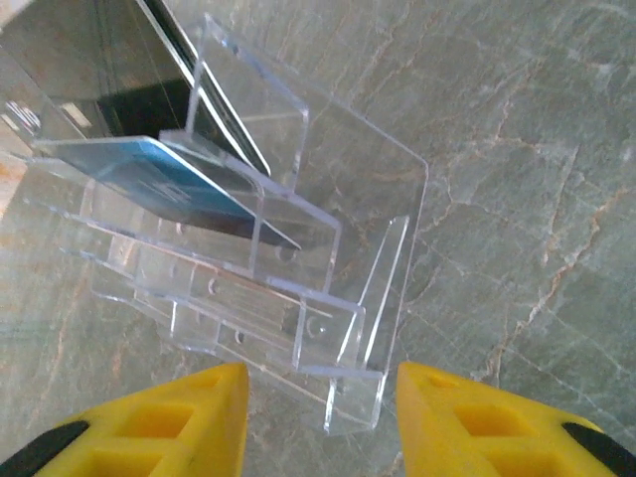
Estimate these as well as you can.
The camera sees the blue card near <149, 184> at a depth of 0.116 m.
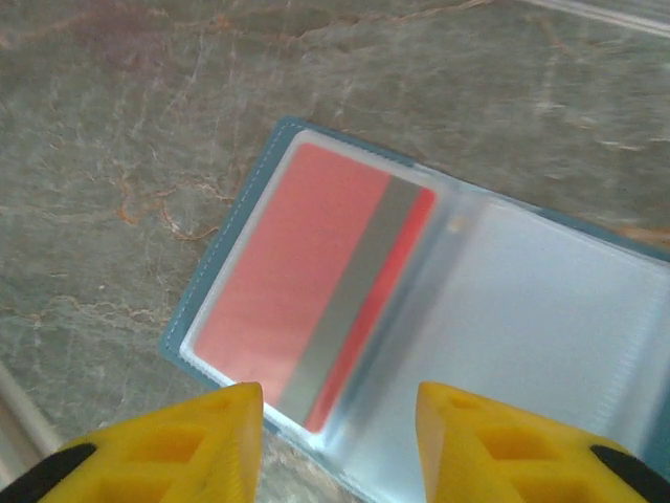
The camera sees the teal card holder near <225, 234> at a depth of 0.160 m.
